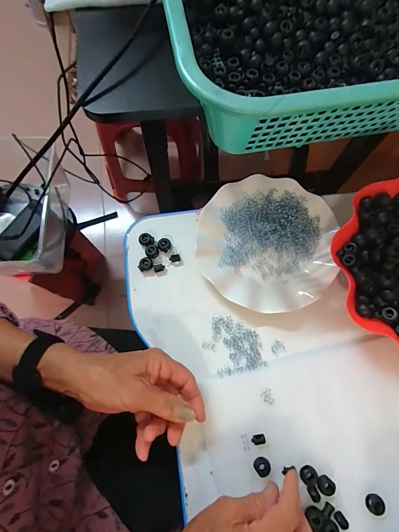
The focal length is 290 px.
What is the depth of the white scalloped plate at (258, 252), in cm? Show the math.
Edges: (197, 227), (339, 227)
Physical span ~ 18.8 cm
Span in the image = 339 - 197 = 142 px
Depth = focal length * physical span / span in the image = 290 * 18.8 / 142 = 38.4 cm
